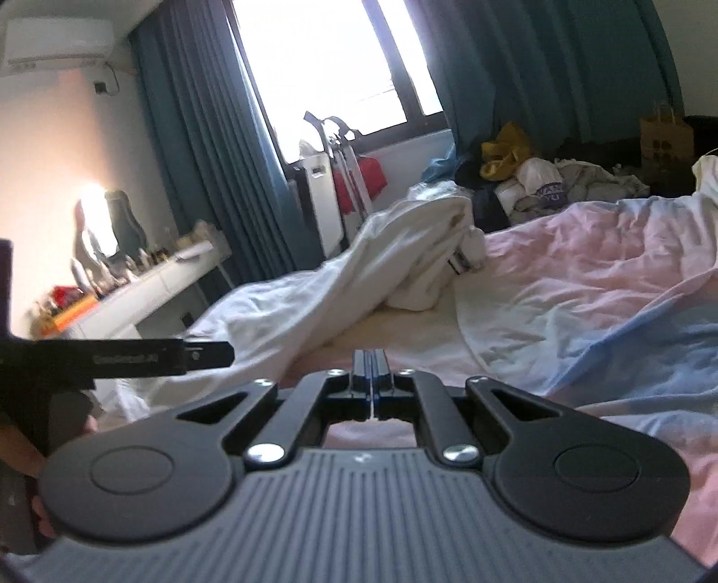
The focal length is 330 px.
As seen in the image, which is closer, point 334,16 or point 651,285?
point 651,285

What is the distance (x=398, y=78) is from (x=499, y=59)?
0.593 m

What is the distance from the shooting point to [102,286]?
1260 millimetres

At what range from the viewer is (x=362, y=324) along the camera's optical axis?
0.549m

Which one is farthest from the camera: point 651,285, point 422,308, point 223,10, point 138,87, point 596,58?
point 138,87

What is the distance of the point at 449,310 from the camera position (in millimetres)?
497

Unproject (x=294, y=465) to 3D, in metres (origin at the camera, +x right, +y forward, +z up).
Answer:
(-0.013, 0.053, -0.034)

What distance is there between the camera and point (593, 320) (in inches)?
13.88

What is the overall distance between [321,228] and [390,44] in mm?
1262

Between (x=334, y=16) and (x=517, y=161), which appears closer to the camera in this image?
(x=517, y=161)

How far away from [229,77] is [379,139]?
3.309 ft

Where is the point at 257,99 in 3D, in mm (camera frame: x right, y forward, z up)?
(-686, 1817, 1143)

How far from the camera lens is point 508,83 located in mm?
1301

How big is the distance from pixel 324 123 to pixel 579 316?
53.49 inches

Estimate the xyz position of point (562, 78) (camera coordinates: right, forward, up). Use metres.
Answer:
(0.971, 1.214, 0.996)

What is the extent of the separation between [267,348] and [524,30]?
1752mm

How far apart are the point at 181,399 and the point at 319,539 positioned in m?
0.428

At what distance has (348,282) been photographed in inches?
21.04

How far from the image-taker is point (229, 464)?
50 millimetres

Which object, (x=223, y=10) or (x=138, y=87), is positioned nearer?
(x=223, y=10)

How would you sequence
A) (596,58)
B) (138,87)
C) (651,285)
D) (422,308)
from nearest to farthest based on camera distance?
(651,285) → (422,308) → (596,58) → (138,87)

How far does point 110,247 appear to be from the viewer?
4.941 ft

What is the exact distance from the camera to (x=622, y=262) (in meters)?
0.401
